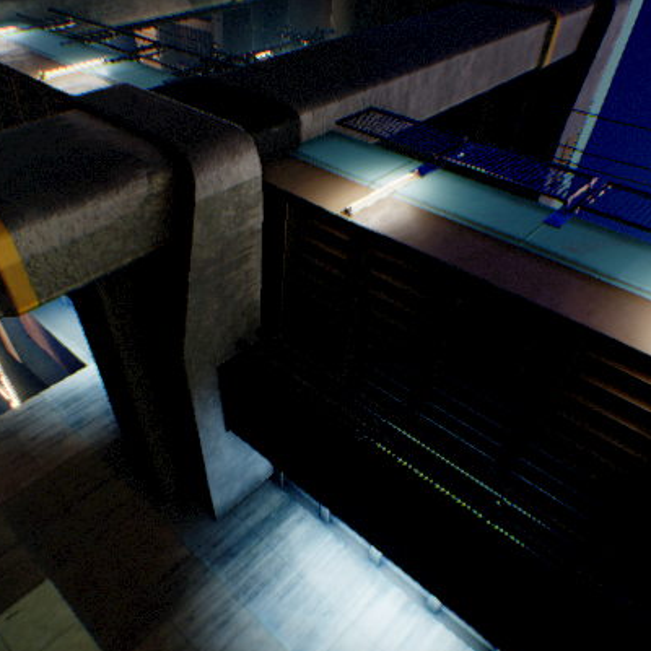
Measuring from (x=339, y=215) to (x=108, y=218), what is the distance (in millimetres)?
3605

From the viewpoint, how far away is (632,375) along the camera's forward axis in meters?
6.91

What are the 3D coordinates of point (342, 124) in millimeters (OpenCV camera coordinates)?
(293, -4017, 11220)

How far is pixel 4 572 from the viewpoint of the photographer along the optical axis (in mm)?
12202

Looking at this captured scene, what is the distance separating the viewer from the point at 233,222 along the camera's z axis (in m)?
9.35

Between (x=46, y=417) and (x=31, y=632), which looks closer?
(x=31, y=632)

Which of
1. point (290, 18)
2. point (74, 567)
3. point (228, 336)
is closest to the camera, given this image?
point (228, 336)

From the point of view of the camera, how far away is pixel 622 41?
21.5m

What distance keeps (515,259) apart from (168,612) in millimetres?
10943

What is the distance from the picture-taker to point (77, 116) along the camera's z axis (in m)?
9.64

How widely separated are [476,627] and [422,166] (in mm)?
8327

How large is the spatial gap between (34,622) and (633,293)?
14.0 m

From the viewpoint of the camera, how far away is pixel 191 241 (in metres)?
8.80

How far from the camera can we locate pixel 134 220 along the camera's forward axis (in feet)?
27.4

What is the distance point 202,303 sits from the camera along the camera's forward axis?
379 inches

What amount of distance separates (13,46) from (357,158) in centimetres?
1247

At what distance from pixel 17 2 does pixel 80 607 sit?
1915cm

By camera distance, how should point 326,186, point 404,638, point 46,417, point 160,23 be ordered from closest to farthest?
point 326,186, point 404,638, point 46,417, point 160,23

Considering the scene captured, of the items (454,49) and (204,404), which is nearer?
(204,404)

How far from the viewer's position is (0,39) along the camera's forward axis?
16484mm

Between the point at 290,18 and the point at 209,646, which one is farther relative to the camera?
the point at 290,18

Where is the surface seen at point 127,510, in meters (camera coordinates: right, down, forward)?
(-5.59, 5.20, 13.79)

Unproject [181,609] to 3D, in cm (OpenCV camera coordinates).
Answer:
(-354, 695, 1180)
